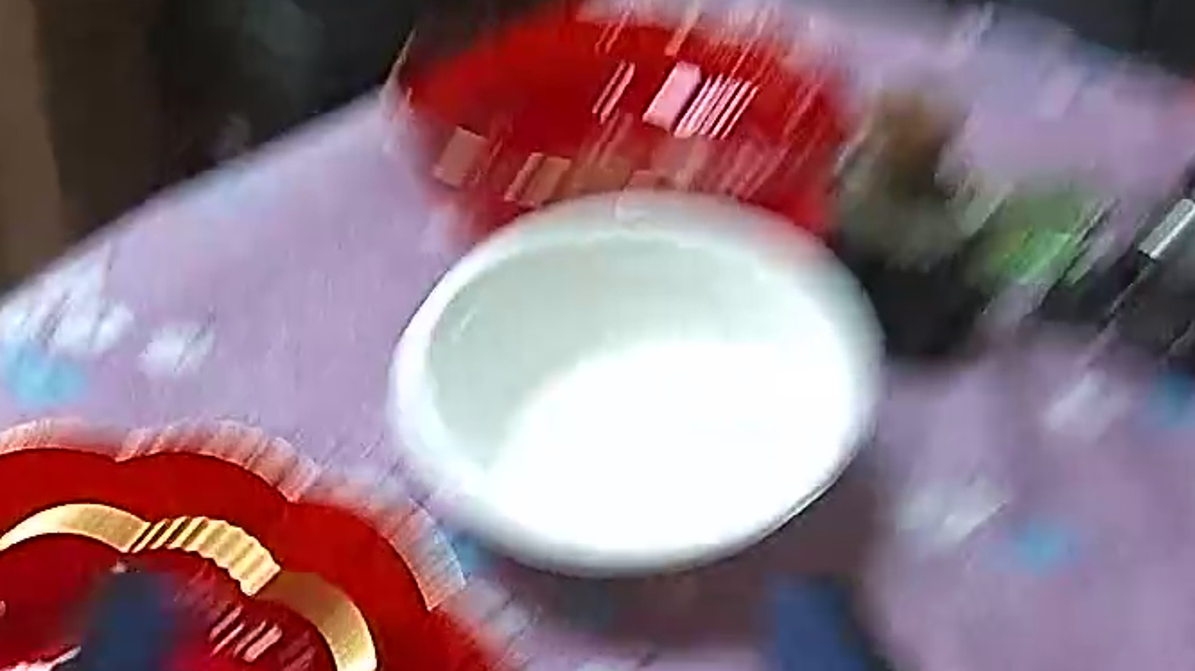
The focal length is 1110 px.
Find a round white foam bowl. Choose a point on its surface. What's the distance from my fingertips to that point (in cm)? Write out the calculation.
Where the fingertips would meet: at (481, 594), depth ≈ 12.9 cm
Round white foam bowl: at (634, 383), depth ≈ 34.3 cm
Ahead = object depth − fingertip depth = 34.3 − 12.9 = 21.4 cm
Right of the fingertips ≈ 5.0 cm
Down from the fingertips ≈ -0.7 cm
Straight-line distance = √(ahead² + right² + down²) = √(21.4² + 5.0² + (-0.7)²) = 22.0 cm
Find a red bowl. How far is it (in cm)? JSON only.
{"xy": [555, 108], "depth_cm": 53.3}
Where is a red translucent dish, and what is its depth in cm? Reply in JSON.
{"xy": [325, 592], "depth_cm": 24.9}
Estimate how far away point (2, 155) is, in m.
1.446
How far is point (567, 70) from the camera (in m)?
0.539
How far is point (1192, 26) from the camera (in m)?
1.143
